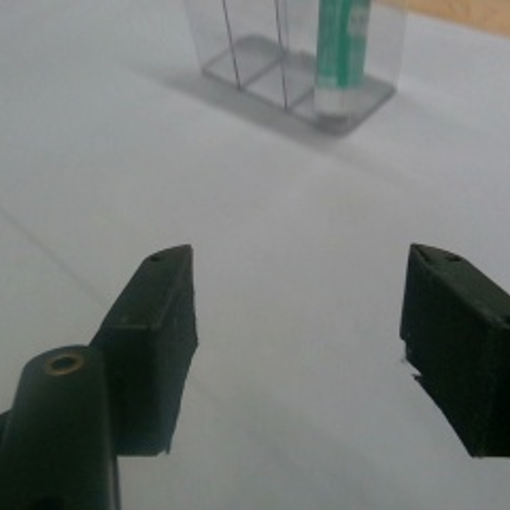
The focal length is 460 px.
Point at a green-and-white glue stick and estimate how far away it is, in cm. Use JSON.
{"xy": [338, 52], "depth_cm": 23.3}
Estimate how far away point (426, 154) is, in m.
0.25
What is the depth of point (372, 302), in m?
0.20
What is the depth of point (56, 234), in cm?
24.6
